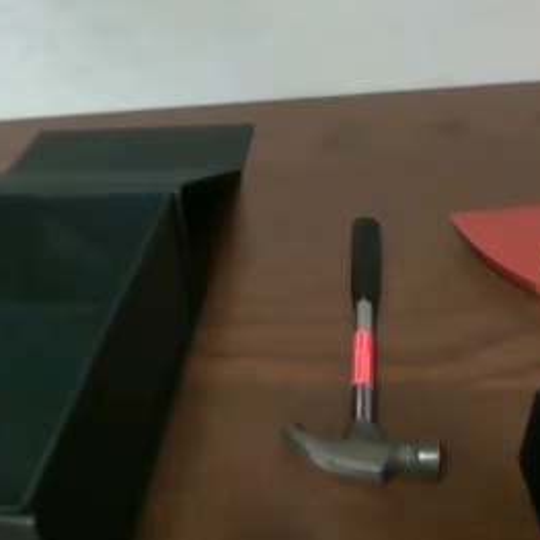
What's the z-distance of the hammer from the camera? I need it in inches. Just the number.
10.6

